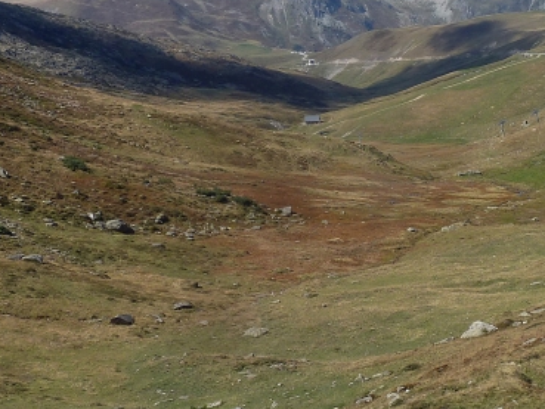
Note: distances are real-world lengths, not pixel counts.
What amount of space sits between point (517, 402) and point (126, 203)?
2329 inches

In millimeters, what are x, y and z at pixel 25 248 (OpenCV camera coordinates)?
(-20666, 3663, 58372)

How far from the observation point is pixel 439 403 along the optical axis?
1002 inches

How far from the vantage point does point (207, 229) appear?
77.7 m

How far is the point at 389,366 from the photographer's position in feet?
111

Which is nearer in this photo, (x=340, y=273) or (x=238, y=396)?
(x=238, y=396)

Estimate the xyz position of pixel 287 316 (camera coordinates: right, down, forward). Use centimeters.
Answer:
(102, 772, 4865)

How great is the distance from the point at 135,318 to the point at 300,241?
33.5 m

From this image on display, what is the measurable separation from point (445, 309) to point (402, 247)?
97.1ft

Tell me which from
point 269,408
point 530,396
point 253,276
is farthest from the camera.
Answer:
point 253,276

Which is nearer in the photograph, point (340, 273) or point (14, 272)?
point (14, 272)

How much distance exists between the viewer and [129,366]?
3892 centimetres

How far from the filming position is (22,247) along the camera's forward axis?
192ft

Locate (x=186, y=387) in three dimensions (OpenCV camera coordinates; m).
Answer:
(-4.32, 9.18, 35.65)

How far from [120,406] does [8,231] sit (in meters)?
33.0

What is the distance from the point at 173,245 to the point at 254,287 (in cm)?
1311

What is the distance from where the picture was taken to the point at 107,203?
7569 centimetres

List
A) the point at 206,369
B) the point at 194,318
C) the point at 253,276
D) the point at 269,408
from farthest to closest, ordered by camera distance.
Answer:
1. the point at 253,276
2. the point at 194,318
3. the point at 206,369
4. the point at 269,408

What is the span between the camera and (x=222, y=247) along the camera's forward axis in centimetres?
7192

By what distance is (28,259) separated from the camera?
180 ft

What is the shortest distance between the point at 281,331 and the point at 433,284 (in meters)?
13.4

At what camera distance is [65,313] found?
46.4 m

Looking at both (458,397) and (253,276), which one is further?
(253,276)
